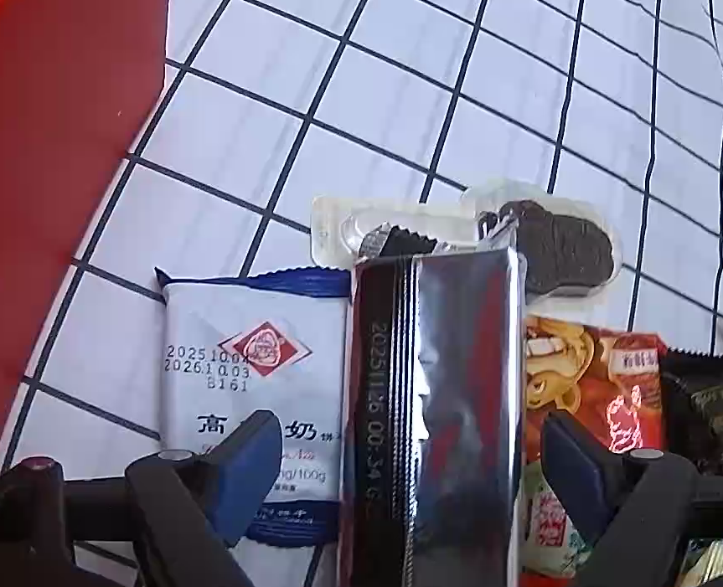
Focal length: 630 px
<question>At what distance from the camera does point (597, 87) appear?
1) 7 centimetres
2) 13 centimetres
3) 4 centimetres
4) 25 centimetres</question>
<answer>4</answer>
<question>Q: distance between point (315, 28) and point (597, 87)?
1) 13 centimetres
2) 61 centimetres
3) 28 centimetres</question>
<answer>1</answer>
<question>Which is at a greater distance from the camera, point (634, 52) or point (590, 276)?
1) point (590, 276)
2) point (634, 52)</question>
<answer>2</answer>
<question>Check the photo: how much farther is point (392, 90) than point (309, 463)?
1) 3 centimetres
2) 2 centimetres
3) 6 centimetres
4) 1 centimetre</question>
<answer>3</answer>
